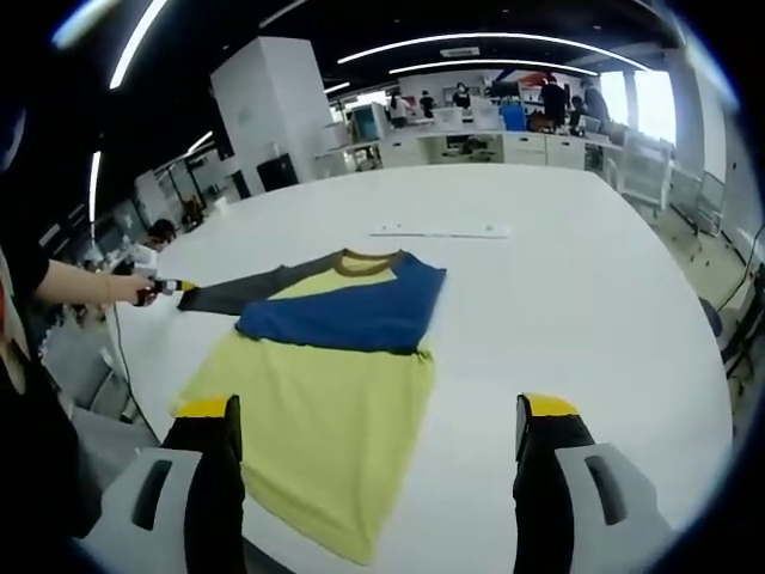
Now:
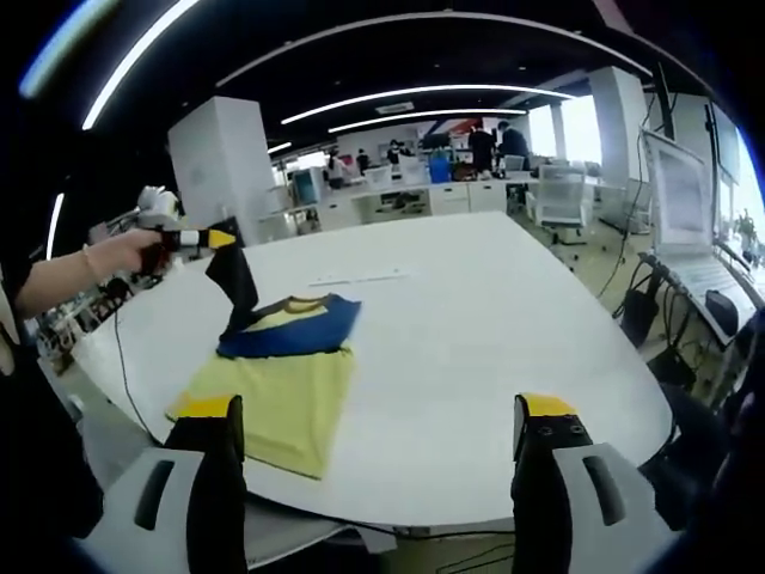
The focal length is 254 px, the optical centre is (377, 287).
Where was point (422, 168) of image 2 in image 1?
[496, 112]
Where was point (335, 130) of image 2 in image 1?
[396, 72]
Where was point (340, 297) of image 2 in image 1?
[414, 257]
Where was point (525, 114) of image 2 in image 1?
[596, 76]
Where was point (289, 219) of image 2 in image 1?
[348, 157]
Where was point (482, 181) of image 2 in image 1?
[560, 135]
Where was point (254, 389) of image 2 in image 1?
[279, 394]
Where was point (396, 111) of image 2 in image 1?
[461, 56]
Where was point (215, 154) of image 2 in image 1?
[265, 93]
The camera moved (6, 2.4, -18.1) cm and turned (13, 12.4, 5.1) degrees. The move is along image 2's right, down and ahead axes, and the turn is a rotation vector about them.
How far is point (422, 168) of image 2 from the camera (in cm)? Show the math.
Match in image 1: (496, 112)
Lens distortion: too large to triangulate
Depth by eye ≈ 236.9 cm
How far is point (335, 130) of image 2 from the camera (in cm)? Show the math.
Match in image 1: (396, 72)
Lens distortion: too large to triangulate
Depth by eye ≈ 606.9 cm
